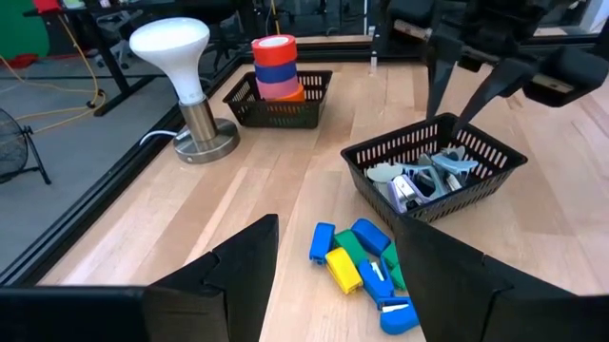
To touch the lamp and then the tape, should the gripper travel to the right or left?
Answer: right
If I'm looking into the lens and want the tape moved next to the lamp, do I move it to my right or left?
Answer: right
